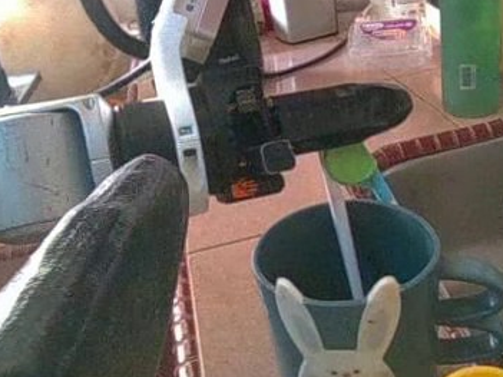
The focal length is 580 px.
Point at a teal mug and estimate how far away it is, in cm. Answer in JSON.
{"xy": [358, 360], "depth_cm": 23.7}
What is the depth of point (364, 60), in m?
0.792
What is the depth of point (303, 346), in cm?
24.1
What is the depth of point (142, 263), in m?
0.077
